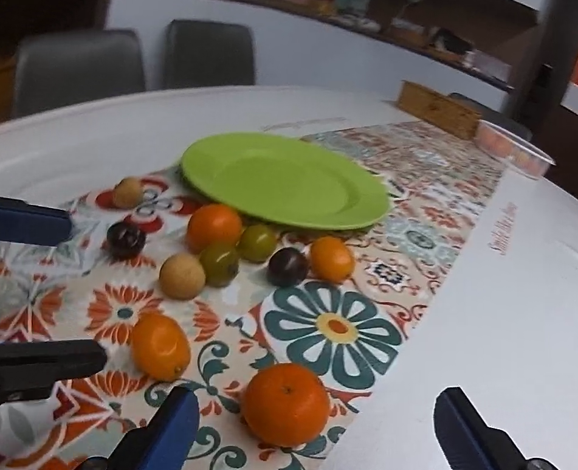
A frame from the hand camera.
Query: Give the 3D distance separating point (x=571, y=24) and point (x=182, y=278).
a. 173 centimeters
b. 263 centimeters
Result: b
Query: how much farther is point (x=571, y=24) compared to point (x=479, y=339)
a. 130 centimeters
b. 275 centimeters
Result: a
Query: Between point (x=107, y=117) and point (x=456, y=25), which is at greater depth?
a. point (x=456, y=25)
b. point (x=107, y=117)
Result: a
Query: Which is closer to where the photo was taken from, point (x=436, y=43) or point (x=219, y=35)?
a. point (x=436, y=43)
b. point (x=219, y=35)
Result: b
